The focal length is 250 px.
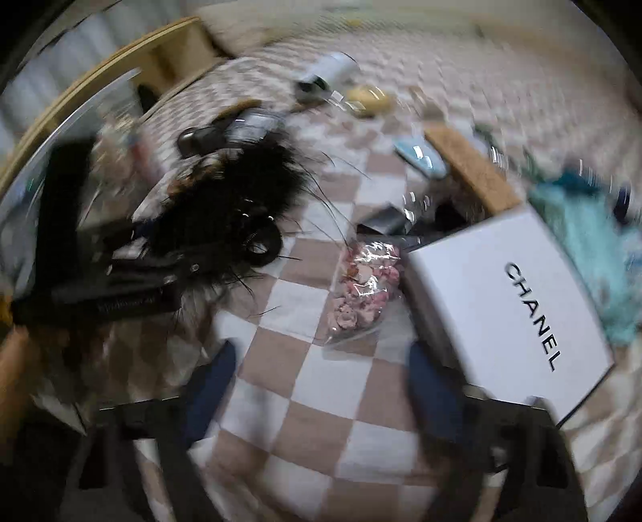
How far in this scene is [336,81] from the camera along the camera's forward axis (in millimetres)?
291

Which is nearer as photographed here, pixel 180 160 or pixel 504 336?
pixel 504 336

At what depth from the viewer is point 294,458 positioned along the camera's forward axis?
0.373ft

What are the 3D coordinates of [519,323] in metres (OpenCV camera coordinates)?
(0.085, 0.020, 0.081)

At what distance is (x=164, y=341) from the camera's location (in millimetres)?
172

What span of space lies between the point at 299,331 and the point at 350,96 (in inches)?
11.40

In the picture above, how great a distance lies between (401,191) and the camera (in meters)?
0.189

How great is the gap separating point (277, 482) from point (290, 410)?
4.9cm

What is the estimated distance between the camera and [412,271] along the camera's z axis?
111 mm

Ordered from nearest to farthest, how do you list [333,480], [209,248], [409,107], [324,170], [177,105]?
[333,480], [209,248], [324,170], [409,107], [177,105]

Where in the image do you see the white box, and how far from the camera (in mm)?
(505, 304), 87 mm

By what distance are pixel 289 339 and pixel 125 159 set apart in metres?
0.362

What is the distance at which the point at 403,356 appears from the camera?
133 millimetres

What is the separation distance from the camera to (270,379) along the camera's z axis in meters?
0.142

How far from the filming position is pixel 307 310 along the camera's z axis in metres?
0.160

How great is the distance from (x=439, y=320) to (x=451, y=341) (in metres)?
0.011

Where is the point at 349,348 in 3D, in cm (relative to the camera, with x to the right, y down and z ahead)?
(1.6, 4.3, 14.3)

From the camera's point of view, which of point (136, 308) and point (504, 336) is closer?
point (504, 336)
